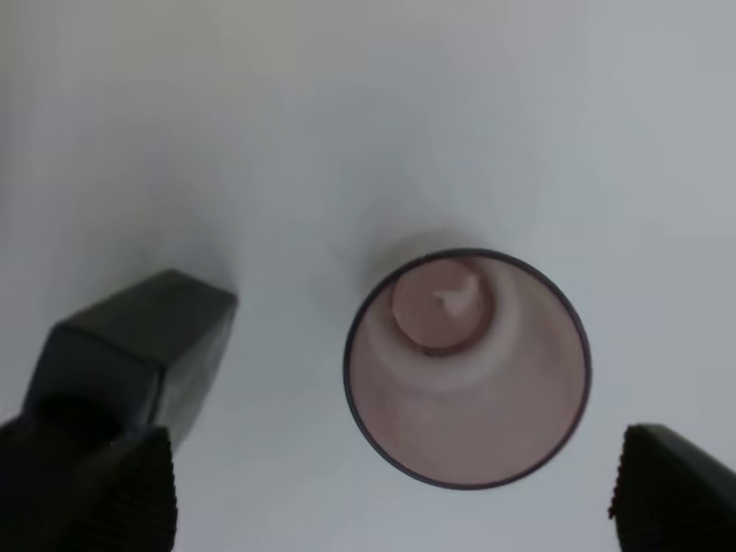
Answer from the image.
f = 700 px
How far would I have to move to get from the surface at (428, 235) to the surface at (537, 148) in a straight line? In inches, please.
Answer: Roughly 2.2 inches in a straight line.
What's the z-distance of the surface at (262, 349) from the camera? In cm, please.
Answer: About 29.7 centimetres.
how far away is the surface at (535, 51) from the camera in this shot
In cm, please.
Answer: About 27.4 centimetres.
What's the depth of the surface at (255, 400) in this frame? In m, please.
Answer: Estimated at 0.302 metres.
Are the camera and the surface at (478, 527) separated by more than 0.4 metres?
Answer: no
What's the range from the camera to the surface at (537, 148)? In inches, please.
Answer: The depth is 11.1 inches.
